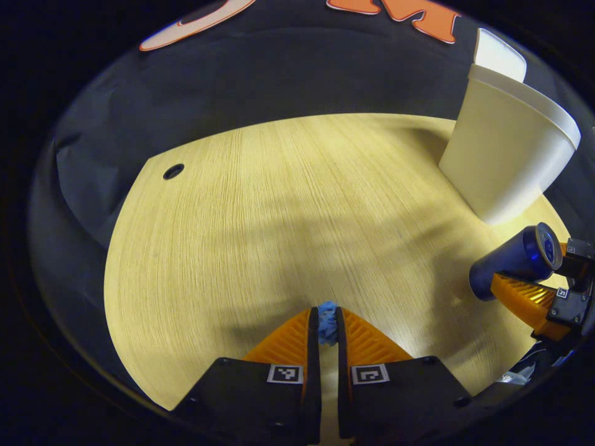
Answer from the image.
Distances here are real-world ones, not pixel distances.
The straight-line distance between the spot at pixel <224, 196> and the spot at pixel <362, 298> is 23.8 cm.
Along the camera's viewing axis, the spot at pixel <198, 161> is 33.8 cm out.
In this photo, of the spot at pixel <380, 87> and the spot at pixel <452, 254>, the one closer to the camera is the spot at pixel <452, 254>.
